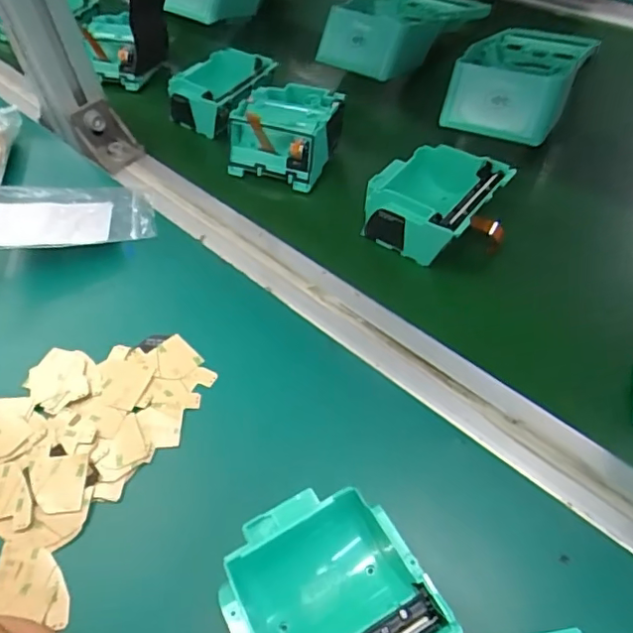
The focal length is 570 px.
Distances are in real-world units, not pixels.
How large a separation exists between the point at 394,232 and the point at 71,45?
28.1 cm

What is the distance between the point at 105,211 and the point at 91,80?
118mm

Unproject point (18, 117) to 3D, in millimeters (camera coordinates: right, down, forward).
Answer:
(-257, -172, 488)

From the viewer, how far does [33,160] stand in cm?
47.8

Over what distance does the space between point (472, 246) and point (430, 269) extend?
32 millimetres

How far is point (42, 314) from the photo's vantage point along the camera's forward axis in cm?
36.3

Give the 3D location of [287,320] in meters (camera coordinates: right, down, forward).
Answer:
(-0.018, 0.003, 0.342)

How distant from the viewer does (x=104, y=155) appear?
463mm

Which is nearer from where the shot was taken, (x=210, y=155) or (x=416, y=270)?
(x=416, y=270)

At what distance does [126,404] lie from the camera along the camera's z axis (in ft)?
1.029

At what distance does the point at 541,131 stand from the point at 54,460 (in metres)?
0.383

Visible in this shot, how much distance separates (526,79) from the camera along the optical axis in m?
0.400

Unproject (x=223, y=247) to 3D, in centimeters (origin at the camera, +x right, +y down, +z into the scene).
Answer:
(-6.3, -4.7, 38.7)

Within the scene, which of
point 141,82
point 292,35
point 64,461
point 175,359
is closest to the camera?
point 64,461

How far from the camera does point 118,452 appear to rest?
0.294 metres

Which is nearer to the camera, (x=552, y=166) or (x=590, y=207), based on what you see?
(x=590, y=207)

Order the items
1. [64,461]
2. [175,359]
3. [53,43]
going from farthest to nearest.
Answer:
[53,43] > [175,359] > [64,461]

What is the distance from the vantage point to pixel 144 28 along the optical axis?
1.007 feet

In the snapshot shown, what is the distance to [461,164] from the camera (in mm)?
384

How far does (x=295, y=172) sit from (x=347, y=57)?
6.12 inches

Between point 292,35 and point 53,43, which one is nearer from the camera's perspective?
point 53,43

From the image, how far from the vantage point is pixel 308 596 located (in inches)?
9.41

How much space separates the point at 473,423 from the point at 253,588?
135 millimetres
